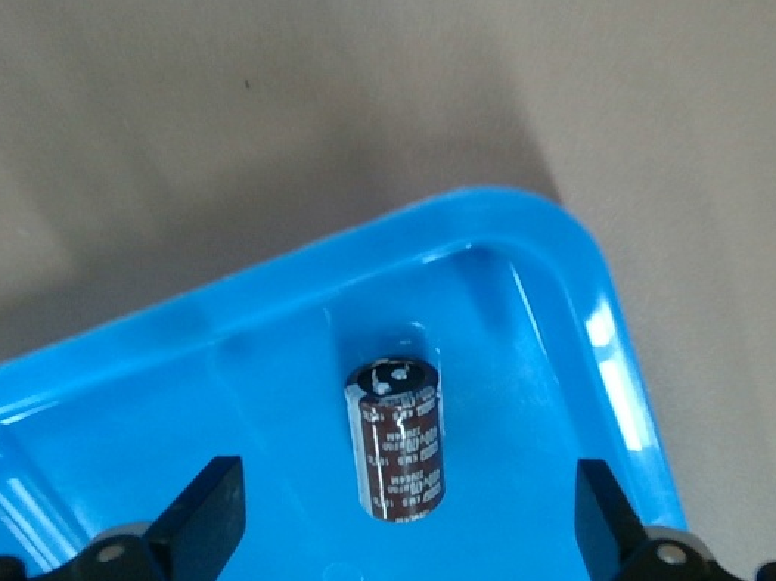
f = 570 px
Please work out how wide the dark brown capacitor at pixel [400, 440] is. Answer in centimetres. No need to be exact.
I'd say 3 cm.
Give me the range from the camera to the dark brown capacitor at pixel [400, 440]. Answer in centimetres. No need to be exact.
It's 17 cm away.
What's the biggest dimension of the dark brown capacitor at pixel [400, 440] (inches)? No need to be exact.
Probably 2 in.
